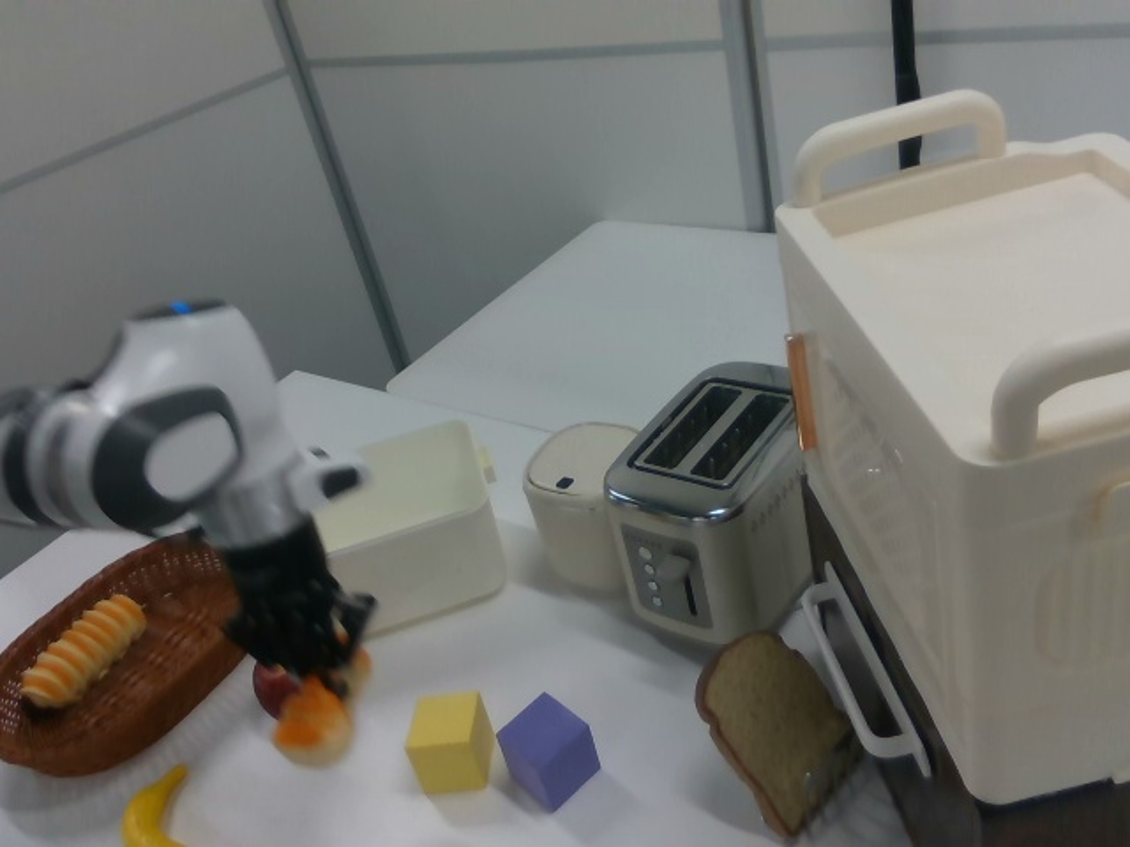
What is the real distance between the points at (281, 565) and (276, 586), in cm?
1.8
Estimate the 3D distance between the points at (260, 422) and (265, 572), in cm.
11.9
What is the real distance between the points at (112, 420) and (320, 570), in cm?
22.2
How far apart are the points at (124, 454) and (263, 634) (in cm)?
27.0
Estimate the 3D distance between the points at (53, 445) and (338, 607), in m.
0.258
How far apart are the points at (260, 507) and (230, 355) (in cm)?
11.5
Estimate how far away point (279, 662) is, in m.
0.886
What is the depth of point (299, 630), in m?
0.853
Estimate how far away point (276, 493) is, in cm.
78.9
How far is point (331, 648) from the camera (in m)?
0.888
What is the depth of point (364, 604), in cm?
85.4
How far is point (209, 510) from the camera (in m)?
0.782
